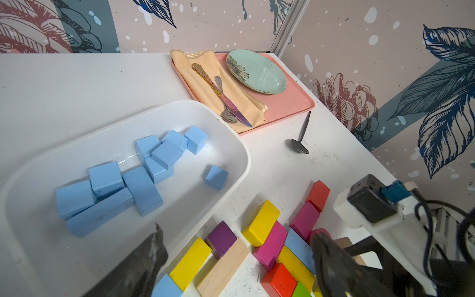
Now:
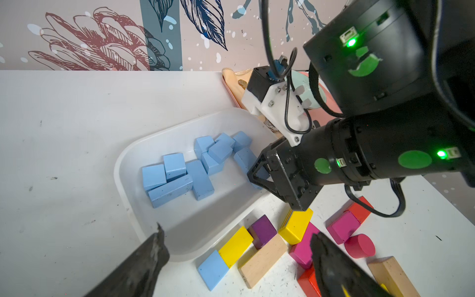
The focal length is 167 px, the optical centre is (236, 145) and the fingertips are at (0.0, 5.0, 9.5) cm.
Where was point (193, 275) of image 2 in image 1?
out of view
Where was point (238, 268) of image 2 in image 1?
[195, 287]
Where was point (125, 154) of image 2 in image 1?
[18, 178]
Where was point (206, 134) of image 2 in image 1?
[151, 133]
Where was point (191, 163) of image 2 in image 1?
[131, 172]
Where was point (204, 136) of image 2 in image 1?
[148, 136]
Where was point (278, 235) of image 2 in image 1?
[241, 239]
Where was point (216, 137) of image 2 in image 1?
[163, 136]
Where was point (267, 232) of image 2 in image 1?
[226, 239]
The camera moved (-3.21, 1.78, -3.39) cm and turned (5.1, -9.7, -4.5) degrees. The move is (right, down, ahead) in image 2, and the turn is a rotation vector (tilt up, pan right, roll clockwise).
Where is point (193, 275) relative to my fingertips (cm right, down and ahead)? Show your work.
Same point in image 1: out of view, so can't triangulate
Estimated depth ≈ 21.2 cm
Right of the camera ≈ -5.5 cm
Down from the camera ≈ 15.6 cm
Offset = (right, down, depth) - fingertips = (-5.5, 15.6, 21.2) - (0.0, 5.0, 9.5) = (-5.5, 10.6, 11.7) cm
Between the fingers? no
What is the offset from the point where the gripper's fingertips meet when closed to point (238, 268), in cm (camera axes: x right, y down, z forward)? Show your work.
Same point in image 1: (195, 287)
Lens distortion: small
With the camera's turn undone = (195, 287) rotated by (-5.1, 9.7, 4.5) degrees = (210, 306)
Shift in y = 306 - 268 = 38 px
Pixels from centre = 306 - 145 = 161 px
Depth = (focal length × move down - pixels from centre × move ahead) / shift = (167 × 1.78 - 161 × (-3.39)) / 38 = (297.26 - (-545.79)) / 38 = 843.05 / 38 = 22.2 cm
Right of the camera ≈ 0.2 cm
Down from the camera ≈ 15.4 cm
Offset = (right, down, depth) - fingertips = (0.2, 15.4, 22.2) - (0.0, 5.0, 9.5) = (0.2, 10.4, 12.7) cm
Between the fingers? no
